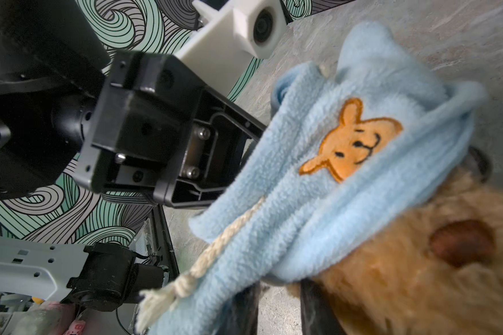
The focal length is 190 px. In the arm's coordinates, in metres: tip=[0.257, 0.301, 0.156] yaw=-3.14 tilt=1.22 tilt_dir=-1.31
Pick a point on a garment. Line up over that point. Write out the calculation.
Garment: pixel (364, 140)
Going straight down, the gripper lands at: (276, 278)
Gap right in the picture ≈ 0.059 m
Gap up in the picture ≈ 0.031 m
Picture right, in the arm's axes = (cos(yaw), sin(yaw)) = (cos(-3.14), sin(-3.14)) = (-1.000, -0.002)
Picture up, in the arm's axes = (-sin(yaw), cos(yaw)) = (0.002, -1.000)
Move = gap right × picture right + gap up × picture up = 0.059 × (-1.000, -0.002) + 0.031 × (0.002, -1.000) = (-0.059, -0.031) m
New position = tip + move = (0.257, 0.301) + (-0.059, -0.031) = (0.198, 0.270) m
Distance to move = √((-0.059)² + (-0.031)²) = 0.067 m
Lined up already (within 0.02 m)? 0.067 ≥ 0.02, so no
